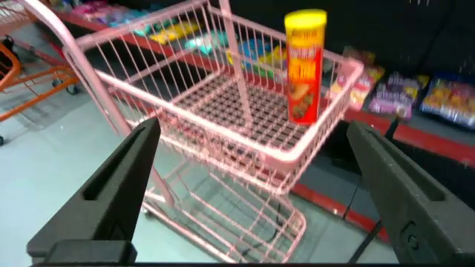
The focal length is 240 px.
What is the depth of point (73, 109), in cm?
157.7
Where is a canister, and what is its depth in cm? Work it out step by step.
Position in the image: (304, 67)
Opposite edges: (287, 67), (322, 67)
Span in the image = 322 - 287 = 35 px
Real span ~ 6.3 cm
Distance from the camera = focal length * real span / span in the image = 240 * 6.3 / 35 = 43.2 cm
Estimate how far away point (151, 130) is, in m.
0.120
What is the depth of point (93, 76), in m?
0.420
